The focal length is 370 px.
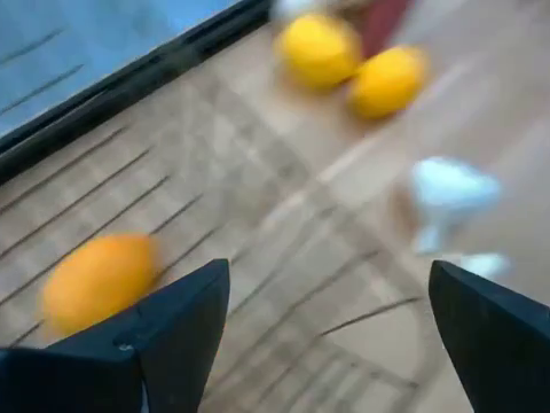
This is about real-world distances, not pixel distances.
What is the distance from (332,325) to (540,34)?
0.37m

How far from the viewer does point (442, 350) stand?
274mm

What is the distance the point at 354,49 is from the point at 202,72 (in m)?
0.13

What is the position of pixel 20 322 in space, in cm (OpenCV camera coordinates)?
(-17.3, 7.9, 26.2)

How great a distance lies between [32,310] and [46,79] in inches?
7.01

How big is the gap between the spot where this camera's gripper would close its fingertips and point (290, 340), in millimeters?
178

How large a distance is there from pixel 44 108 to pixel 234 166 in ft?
0.49

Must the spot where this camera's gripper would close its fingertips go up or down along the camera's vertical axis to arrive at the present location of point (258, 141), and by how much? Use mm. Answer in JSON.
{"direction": "up", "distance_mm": 74}

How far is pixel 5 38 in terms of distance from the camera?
319 millimetres

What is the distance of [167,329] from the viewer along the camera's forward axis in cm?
6.7

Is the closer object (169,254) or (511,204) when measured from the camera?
(169,254)

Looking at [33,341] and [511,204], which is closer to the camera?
[33,341]

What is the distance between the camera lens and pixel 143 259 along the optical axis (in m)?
0.24

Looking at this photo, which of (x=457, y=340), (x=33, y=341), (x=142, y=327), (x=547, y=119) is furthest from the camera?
(x=547, y=119)

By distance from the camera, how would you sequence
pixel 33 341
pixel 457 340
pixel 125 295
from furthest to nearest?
pixel 33 341
pixel 125 295
pixel 457 340

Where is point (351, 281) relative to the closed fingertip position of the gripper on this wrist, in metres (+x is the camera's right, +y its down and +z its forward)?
(0.042, 0.038, 0.176)

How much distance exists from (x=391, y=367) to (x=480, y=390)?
0.21 metres

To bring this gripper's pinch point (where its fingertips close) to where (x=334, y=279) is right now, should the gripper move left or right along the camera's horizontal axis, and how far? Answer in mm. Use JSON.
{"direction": "right", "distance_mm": 29}

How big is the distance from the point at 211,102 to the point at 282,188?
97 mm

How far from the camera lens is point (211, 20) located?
32.3cm

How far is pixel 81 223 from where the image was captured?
284mm

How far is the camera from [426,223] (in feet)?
0.95

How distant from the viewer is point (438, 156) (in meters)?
0.32

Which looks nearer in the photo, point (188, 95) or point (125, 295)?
point (125, 295)

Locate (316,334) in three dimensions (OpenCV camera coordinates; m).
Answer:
(0.031, 0.094, 0.272)

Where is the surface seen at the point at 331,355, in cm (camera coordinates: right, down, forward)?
(4.2, 10.9, 26.8)

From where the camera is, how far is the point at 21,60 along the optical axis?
0.31 m
